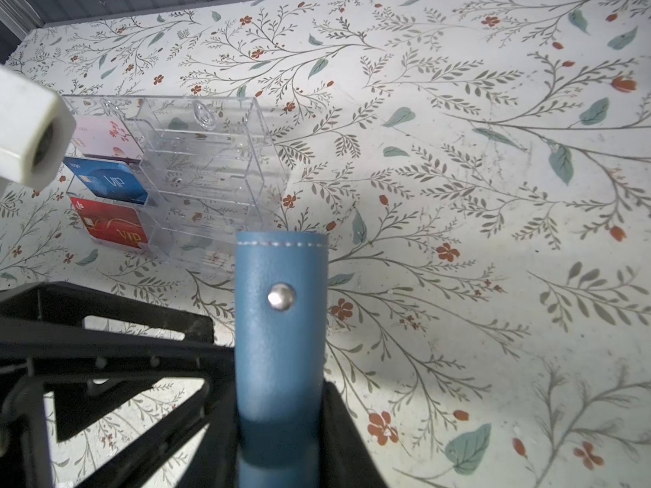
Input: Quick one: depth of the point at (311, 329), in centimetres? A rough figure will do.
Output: ~8 cm.
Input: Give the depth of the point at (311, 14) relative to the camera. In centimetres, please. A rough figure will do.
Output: ~37 cm.
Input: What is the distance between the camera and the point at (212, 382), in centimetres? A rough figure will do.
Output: ~10 cm.
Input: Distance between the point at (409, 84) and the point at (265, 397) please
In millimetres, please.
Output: ~318 mm.
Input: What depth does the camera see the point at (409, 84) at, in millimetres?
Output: ~308 mm.
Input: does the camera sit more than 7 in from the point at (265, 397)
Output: No.
